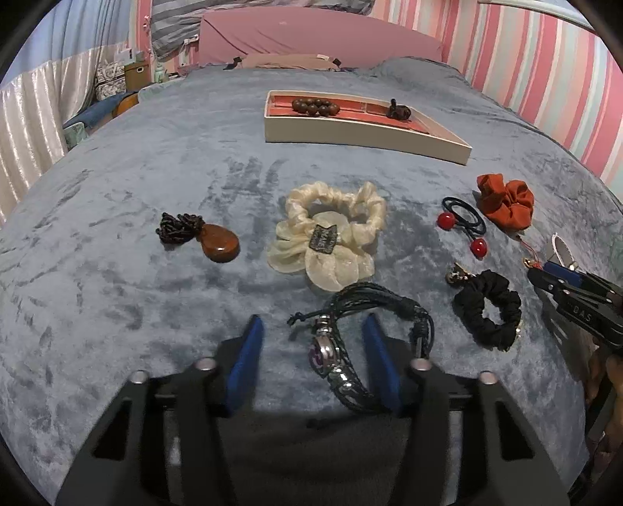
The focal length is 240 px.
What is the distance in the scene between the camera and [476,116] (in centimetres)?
62.4

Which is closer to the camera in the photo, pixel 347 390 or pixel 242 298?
pixel 347 390

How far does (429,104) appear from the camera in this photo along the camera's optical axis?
0.75 meters

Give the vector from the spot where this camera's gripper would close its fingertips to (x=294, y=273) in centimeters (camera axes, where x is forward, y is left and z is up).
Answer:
(1.8, 1.1, 2.3)

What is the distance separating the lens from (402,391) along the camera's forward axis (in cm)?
6.5

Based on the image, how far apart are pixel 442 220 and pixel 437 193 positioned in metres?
0.06

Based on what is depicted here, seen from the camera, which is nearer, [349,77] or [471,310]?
[471,310]

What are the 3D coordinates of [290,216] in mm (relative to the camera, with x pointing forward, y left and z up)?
(152, 14, 25)

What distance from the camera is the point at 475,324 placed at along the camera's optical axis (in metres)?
0.12

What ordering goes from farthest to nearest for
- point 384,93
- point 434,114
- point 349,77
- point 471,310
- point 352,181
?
point 349,77, point 384,93, point 434,114, point 352,181, point 471,310

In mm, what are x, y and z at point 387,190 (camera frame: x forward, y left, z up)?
(217, -72, 62)

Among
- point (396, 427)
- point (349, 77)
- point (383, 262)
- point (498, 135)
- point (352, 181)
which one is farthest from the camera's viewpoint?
point (349, 77)

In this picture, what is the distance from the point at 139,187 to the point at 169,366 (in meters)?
0.20

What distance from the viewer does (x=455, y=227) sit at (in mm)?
193

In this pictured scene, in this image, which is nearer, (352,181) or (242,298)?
(242,298)

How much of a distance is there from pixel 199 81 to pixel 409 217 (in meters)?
1.03

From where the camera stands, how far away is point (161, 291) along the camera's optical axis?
0.420ft

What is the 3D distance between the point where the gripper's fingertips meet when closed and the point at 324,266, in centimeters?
3.1

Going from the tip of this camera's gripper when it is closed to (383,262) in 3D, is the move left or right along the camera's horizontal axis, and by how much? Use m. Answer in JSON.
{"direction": "right", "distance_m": 0.048}

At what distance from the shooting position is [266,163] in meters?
0.24

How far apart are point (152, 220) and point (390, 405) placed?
205 millimetres

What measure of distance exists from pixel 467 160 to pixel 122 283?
0.47m

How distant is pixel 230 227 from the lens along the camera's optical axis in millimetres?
169

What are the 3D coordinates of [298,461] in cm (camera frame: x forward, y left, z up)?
(7.6, 0.6, -9.0)

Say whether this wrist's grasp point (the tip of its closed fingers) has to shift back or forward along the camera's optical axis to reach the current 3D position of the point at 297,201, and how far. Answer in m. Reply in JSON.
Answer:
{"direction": "forward", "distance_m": 0.025}

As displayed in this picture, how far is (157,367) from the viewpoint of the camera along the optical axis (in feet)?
0.32

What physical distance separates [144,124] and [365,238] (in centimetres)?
50.5
